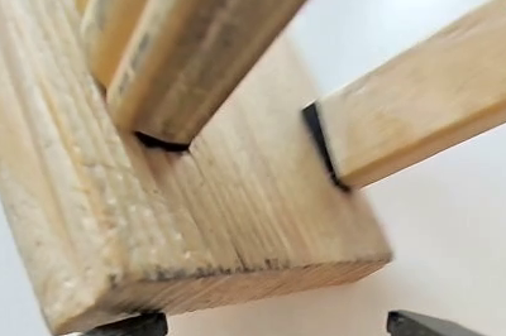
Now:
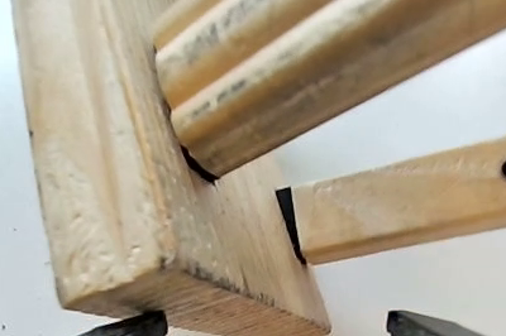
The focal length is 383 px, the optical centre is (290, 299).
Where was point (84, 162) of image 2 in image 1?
moved
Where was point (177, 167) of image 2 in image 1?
moved
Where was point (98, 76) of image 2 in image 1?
moved
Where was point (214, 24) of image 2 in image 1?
moved
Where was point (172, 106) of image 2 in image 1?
moved
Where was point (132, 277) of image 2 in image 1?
moved
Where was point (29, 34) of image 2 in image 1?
moved
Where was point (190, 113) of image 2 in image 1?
moved
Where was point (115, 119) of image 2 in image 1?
moved
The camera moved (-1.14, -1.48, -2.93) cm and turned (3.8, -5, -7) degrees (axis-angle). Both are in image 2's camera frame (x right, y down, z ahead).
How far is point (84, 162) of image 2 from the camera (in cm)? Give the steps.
Same point in image 1: it moved, so can't triangulate
Depth: about 7.2 cm
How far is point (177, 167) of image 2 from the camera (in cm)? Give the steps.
Same point in image 1: it moved, so can't triangulate
Depth: about 7.5 cm
